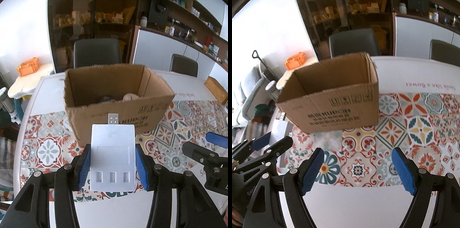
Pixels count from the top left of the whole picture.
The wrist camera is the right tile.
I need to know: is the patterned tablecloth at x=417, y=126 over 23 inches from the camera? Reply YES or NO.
NO

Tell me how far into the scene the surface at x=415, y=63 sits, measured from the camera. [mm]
approx. 435 millimeters

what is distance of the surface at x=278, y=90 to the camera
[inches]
approx. 52.9 inches

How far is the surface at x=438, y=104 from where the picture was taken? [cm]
approx. 27.7 centimeters

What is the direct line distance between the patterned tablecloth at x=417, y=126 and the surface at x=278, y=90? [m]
approx. 1.657 meters

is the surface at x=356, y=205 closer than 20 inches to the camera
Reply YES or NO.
YES

